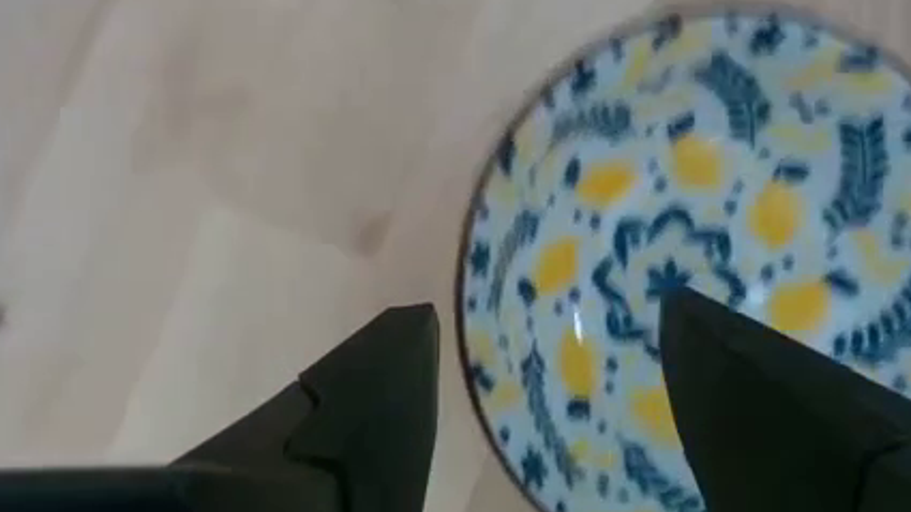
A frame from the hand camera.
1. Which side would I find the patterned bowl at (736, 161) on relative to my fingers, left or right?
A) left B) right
B
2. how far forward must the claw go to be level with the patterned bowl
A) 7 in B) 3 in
B
